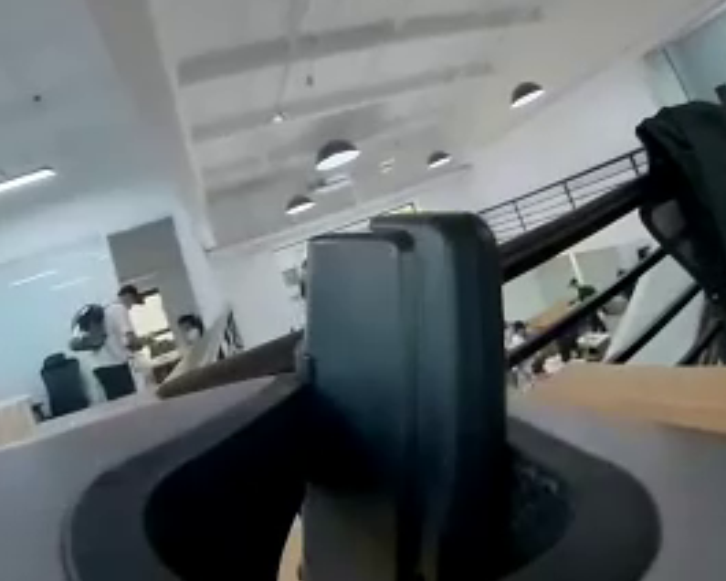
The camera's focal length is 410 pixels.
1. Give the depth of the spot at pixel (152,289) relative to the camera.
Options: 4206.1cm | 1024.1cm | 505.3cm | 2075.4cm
505.3cm
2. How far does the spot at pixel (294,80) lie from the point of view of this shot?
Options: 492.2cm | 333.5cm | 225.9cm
492.2cm
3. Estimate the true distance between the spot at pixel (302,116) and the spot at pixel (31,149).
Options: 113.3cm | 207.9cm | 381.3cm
381.3cm
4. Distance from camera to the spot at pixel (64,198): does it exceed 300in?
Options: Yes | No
No
